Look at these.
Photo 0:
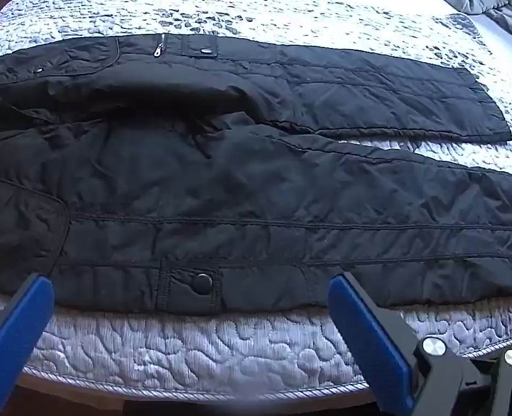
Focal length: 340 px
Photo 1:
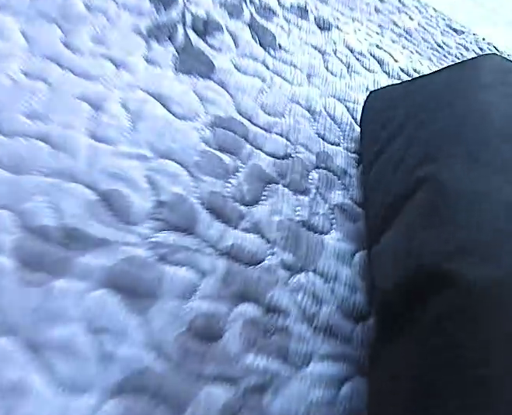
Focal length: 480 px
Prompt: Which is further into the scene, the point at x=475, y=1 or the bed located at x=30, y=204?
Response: The point at x=475, y=1.

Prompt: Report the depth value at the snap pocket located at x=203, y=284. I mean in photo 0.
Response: Approximately 28.0 centimeters.

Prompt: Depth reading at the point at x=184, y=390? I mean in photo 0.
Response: Approximately 25.0 centimeters.

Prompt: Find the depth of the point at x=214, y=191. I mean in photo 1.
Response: Approximately 20.9 centimeters.

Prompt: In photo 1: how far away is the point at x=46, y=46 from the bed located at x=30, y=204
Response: Approximately 10.1 centimeters.

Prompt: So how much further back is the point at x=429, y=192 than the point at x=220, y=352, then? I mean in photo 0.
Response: Approximately 11.0 centimeters.

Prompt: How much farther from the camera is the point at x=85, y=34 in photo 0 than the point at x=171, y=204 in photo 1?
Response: 28.3 centimeters.

